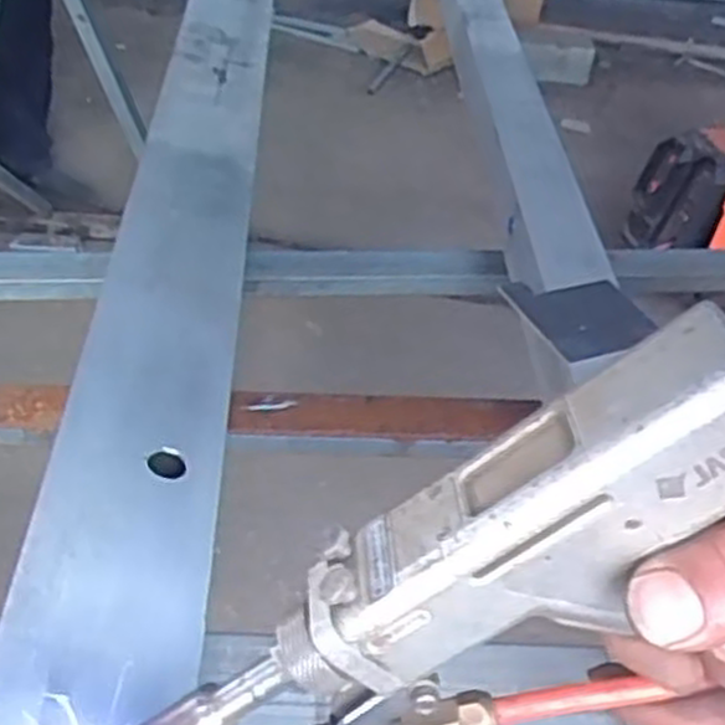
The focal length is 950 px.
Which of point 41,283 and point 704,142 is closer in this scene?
point 41,283

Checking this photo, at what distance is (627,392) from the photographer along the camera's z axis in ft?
0.74

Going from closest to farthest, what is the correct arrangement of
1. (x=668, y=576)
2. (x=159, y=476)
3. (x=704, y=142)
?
(x=668, y=576) → (x=159, y=476) → (x=704, y=142)

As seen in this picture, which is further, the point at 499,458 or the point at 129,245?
the point at 129,245

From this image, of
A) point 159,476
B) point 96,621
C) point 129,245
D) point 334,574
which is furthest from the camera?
point 129,245

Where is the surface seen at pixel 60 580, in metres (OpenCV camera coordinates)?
(-0.117, 0.084, 0.369)

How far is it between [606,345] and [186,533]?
270 millimetres

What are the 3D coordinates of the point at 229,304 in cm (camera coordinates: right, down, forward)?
(-7.3, -3.1, 51.6)

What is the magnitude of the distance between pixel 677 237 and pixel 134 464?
1826 millimetres

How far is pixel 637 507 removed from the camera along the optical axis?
22.6 centimetres

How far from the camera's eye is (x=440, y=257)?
2.625 ft

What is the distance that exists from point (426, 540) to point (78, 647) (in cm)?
17.1

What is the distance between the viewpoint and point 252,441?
620mm

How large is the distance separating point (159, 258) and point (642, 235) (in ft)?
5.73

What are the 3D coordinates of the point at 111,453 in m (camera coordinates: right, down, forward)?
(-0.112, 0.041, 0.423)

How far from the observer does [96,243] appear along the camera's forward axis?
7.417 feet

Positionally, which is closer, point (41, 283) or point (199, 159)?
point (199, 159)

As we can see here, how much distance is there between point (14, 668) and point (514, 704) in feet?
0.57

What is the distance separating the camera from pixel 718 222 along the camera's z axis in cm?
196.6

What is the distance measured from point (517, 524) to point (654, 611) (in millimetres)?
38

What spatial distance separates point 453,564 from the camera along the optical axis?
237 millimetres

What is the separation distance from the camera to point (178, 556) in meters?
0.40

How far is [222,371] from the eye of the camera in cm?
48.1
